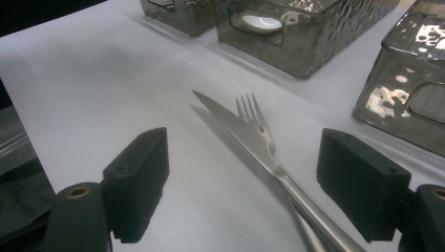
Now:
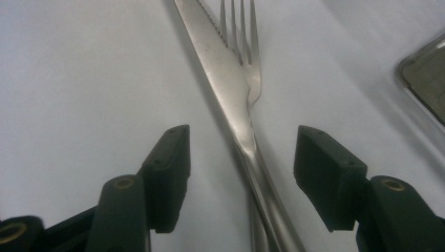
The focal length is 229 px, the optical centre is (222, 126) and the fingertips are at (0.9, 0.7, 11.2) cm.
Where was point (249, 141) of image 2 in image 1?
[280, 172]
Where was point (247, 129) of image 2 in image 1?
[276, 165]
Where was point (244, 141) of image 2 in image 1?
[276, 173]
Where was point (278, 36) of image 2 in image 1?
[275, 114]
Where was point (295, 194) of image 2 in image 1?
[320, 200]
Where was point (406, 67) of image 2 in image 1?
[357, 112]
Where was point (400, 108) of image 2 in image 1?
[367, 135]
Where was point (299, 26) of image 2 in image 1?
[285, 107]
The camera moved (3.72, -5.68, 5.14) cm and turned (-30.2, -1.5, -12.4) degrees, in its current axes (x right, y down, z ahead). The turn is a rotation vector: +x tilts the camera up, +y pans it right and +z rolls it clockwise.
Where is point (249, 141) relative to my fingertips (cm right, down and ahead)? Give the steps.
Match in image 1: (280, 172)
Lens distortion: small
With the camera's turn undone = (280, 172) rotated by (30.2, 1.5, 12.4) degrees = (290, 62)
Shift in y = 62 - 141 = -79 px
Pixels from centre = 62 - 126 = -64 px
Depth = (focal length · move down - pixels from centre · move ahead) / shift = (229 · (-5.68) - (-64) · 5.14) / (-79) = (-1300.72 - (-328.96)) / (-79) = -971.76 / (-79) = 12.3 cm
Right of the camera = (x - centre x) · depth / focal length = (249 - 222) · 12.3 / 229 = 1.5 cm
Down from the camera = (y - centre y) · depth / focal length = (141 - 126) · 12.3 / 229 = 0.8 cm
From the fingertips = (right, down, depth) - fingertips = (1.5, 0.8, 12.3) - (0.9, 0.7, 11.2) = (0.6, 0.1, 1.1) cm
If I closed now, would that point be between the fingertips? maybe
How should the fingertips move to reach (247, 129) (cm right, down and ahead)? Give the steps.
Match in image 1: (276, 165)
Lens distortion: small
With the camera's turn undone = (276, 165) rotated by (30.2, 1.5, 12.4) degrees = (288, 54)
Shift in y = 54 - 129 = -75 px
Pixels from centre = 54 - 126 = -72 px
Depth = (focal length · move down - pixels from centre · move ahead) / shift = (229 · (-5.68) - (-72) · 5.14) / (-75) = (-1300.72 - (-370.08)) / (-75) = -930.64 / (-75) = 12.4 cm
Right of the camera = (x - centre x) · depth / focal length = (247 - 222) · 12.4 / 229 = 1.4 cm
Down from the camera = (y - centre y) · depth / focal length = (129 - 126) · 12.4 / 229 = 0.2 cm
From the fingertips = (right, down, depth) - fingertips = (1.4, 0.2, 12.4) - (0.9, 0.7, 11.2) = (0.5, -0.5, 1.2) cm
If I closed now, would that point be between the fingertips? maybe
